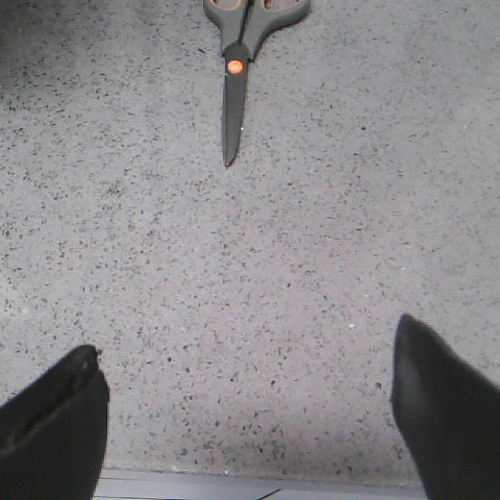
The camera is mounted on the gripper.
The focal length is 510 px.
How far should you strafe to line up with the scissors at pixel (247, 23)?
left 0.2 centimeters
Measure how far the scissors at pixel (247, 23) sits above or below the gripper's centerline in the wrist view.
up 8.5 centimeters
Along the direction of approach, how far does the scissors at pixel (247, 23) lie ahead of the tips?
30.7 centimeters
